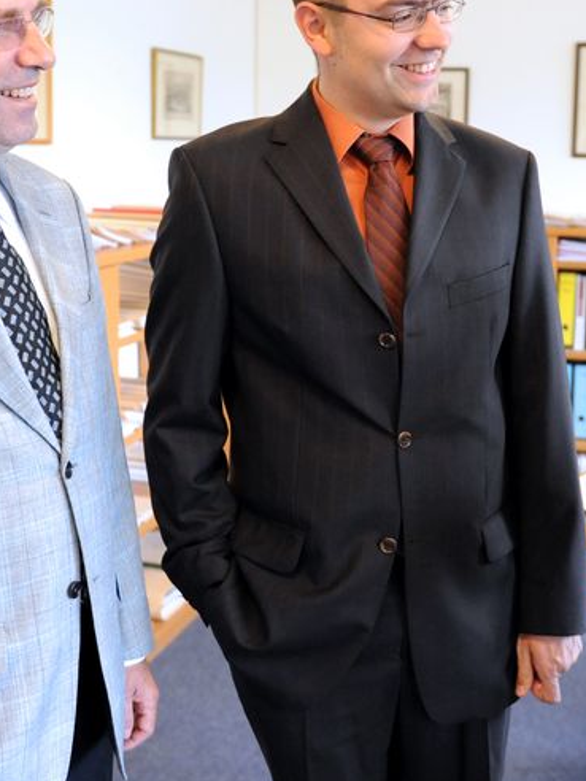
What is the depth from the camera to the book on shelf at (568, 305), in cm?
529.3
